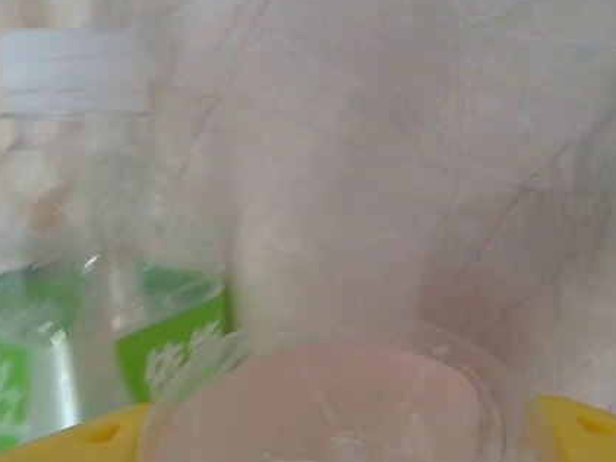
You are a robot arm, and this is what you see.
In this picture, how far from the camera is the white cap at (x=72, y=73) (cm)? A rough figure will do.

13

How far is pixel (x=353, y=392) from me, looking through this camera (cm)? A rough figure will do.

8

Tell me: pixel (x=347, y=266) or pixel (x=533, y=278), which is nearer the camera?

pixel (x=533, y=278)

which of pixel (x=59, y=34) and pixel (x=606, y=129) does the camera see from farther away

pixel (x=59, y=34)

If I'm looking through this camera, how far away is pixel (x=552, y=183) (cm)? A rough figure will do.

11

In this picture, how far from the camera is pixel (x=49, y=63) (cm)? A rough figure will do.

13

